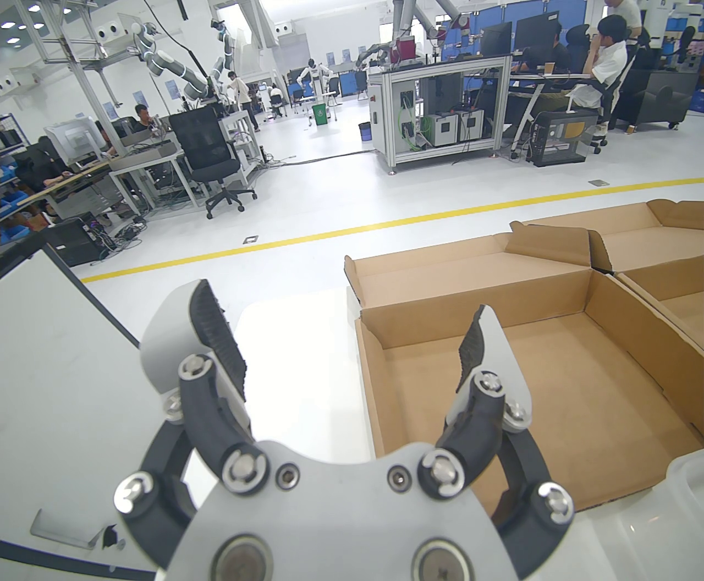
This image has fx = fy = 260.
how far away is the surface at [433, 142] from the camera in this shot
No need to be exact. 2.7 metres
how far away is the surface at [98, 119] from the camera in this shot
No need to be exact. 3.1 metres
how far away is the surface at [429, 39] from the camera in this shot
No need to be exact. 2.8 metres
how far away is the surface at [547, 60] from the camera in this shot
No need to be exact. 2.1 metres
how far away is the surface at [456, 194] from the camera in this shot
No need to be exact. 2.3 metres
